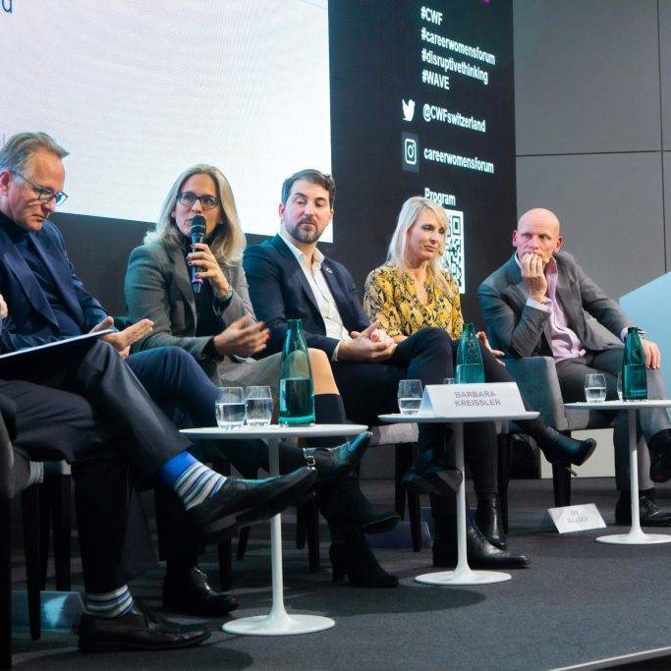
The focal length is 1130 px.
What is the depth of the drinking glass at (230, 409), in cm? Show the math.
Opposite edges: (230, 386), (230, 428)
Physical span: about 8.9 cm
Apparent span = 428 - 386 = 42 px
Distance = focal length * physical span / apparent span = 1130 * 8.9 / 42 = 239.5 cm
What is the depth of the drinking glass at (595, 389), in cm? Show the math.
Opposite edges: (595, 372), (595, 402)
Physical span: about 10.3 cm
Apparent span = 402 - 372 = 30 px
Distance = focal length * physical span / apparent span = 1130 * 10.3 / 30 = 388.0 cm
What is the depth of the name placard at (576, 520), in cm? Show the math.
Opposite edges: (551, 521), (602, 515)
Physical span: about 18.4 cm
Apparent span = sqrt((602 - 551)^2 + (521 - 515)^2) = 51 px
Distance = focal length * physical span / apparent span = 1130 * 18.4 / 51 = 407.7 cm
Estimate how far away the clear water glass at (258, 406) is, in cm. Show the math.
Opposite edges: (259, 385), (259, 426)
Physical span: about 8.8 cm
Apparent span = 426 - 385 = 41 px
Distance = focal length * physical span / apparent span = 1130 * 8.8 / 41 = 242.5 cm
